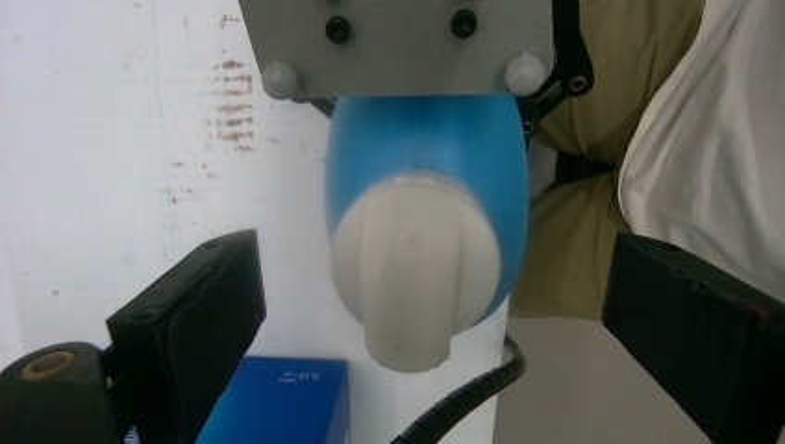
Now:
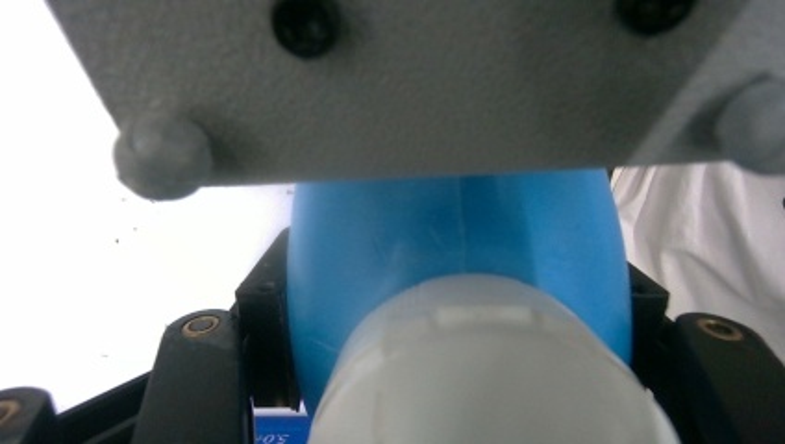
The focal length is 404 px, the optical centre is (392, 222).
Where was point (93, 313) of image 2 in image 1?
[151, 257]
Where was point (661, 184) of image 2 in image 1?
[675, 160]
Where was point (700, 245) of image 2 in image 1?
[706, 218]
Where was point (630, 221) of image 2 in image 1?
[642, 193]
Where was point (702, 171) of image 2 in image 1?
[715, 147]
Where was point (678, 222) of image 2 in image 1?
[687, 197]
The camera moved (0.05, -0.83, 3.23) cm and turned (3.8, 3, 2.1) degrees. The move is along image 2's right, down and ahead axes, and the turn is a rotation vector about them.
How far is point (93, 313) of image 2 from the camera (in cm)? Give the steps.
Same point in image 1: (151, 257)
Lens distortion: small
Without the rotation = (151, 257) rotated by (-3.8, -3, -2.1) degrees = (121, 295)
Disparity in x = 121 − 93 = 28 px
Pixels from centre = 121 − 392 = -271 px
Depth = (focal length × move right − pixels from centre × move ahead) ÷ disparity = (404 × 0.05 − (-271) × 3.23) ÷ 28 = (20.2 − (-875.33)) ÷ 28 = 895.53 ÷ 28 = 32.0 cm
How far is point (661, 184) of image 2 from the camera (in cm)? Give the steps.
Same point in image 1: (675, 160)
Lens distortion: small
Without the rotation = (675, 160) rotated by (-3.8, -3, -2.1) degrees = (640, 179)
Disparity in x = 640 − 661 = -21 px
Pixels from centre = 640 − 392 = 248 px
Depth = (focal length × move right − pixels from centre × move ahead) ÷ disparity = (404 × 0.05 − 248 × 3.23) ÷ (-21) = (20.2 − 801.04) ÷ (-21) = -780.84 ÷ (-21) = 37.2 cm
